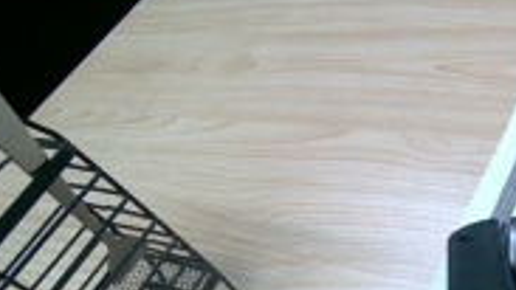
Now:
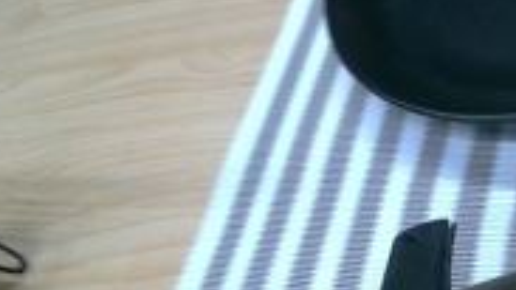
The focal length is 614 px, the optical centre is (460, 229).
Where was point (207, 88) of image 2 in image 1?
[429, 169]
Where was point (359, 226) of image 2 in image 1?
out of view
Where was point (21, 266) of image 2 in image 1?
out of view
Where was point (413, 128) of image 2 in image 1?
out of view
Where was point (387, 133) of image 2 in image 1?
out of view
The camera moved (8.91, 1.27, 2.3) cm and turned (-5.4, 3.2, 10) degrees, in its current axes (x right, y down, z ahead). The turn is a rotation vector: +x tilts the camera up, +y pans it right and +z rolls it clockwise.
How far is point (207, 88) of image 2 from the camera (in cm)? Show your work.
Match in image 1: (429, 169)
Lens distortion: small
Corrected for the turn = (429, 169) rotated by (5.4, -3.2, -10) degrees = (379, 119)
Parallax in x = 379 - 207 = 172 px
Pixels from centre = 379 - 460 = -81 px
Depth = (focal length × move right - pixels from centre × move ahead) / parallax = (614 × 8.91 - (-81) × 2.3) / 172 = (5470.74 - (-186.3)) / 172 = 5657.04 / 172 = 32.9 cm
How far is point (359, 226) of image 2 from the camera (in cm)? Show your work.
Match in image 1: out of view, so can't triangulate
Depth ≈ 24.4 cm
